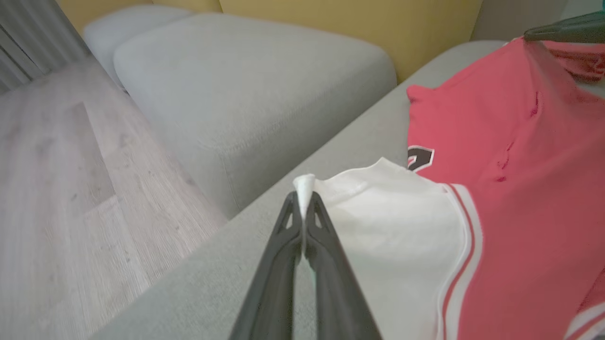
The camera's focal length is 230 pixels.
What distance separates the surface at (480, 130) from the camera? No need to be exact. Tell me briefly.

10 inches from the camera.

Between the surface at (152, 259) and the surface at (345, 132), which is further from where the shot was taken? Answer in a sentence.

The surface at (152, 259), it's more distant.

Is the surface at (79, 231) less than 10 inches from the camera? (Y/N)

N.

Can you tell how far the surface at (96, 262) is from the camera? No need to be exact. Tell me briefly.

27 inches, roughly.

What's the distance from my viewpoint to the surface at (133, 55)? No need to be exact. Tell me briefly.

About 32 inches from the camera.

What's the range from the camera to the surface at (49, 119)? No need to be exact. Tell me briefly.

About 56 inches from the camera.

